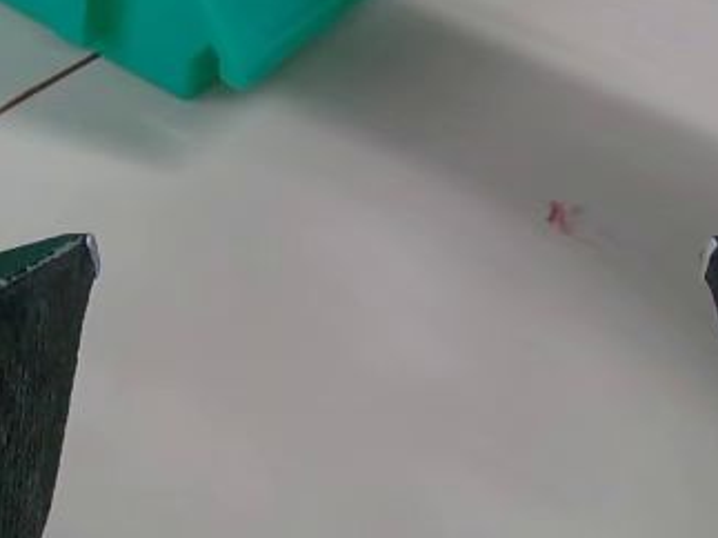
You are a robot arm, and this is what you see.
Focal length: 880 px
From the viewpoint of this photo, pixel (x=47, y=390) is 85 millimeters away.
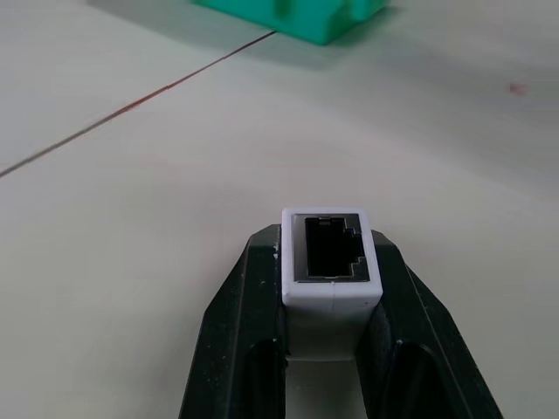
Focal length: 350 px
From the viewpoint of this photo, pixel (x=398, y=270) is 70 millimeters away.
